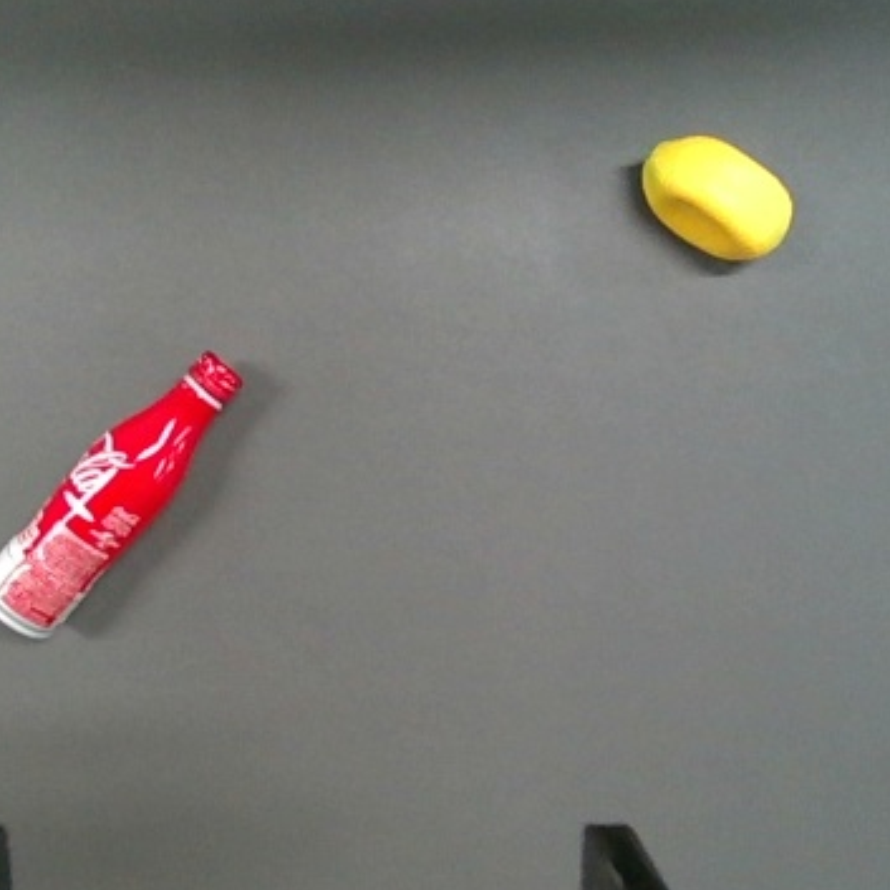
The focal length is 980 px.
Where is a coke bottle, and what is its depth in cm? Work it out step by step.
Location: (124, 482)
Edges: (78, 461), (147, 523)
Span in pixels = √((147 − 78)² + (523 − 461)²) = 93 px
Actual span ≈ 4.9 cm
Depth = focal length × actual span ÷ span in pixels = 980 × 4.9 ÷ 93 = 51.6 cm
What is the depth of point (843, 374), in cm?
56.9
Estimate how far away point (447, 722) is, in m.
0.587
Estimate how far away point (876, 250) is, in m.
0.563
